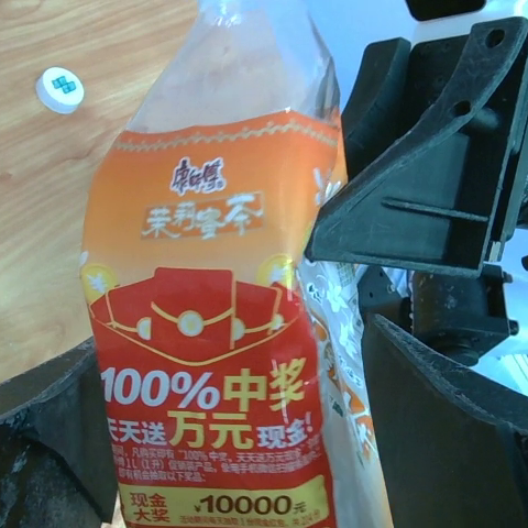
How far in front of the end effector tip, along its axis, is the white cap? 8.9 inches
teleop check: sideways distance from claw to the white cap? left: 5.5 inches
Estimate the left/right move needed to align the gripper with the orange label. left: 0.4 inches
